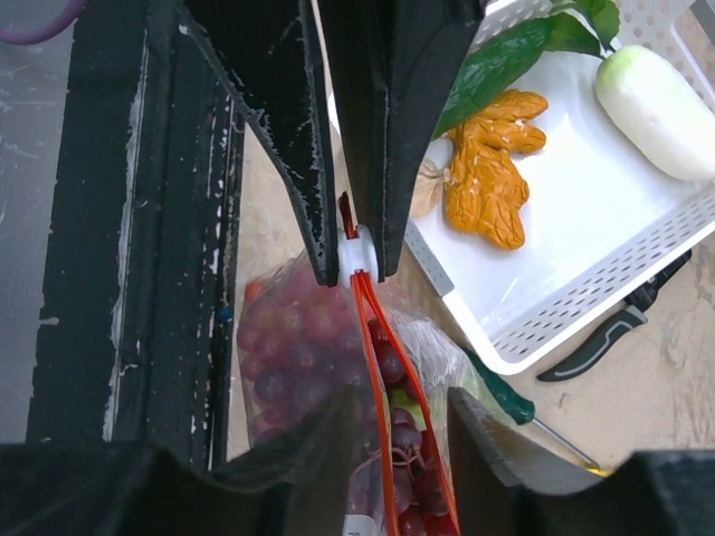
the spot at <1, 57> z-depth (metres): 0.37
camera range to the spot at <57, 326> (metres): 0.35
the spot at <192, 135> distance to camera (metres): 0.37
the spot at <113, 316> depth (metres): 0.35
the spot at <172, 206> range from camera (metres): 0.36
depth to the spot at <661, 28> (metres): 0.36
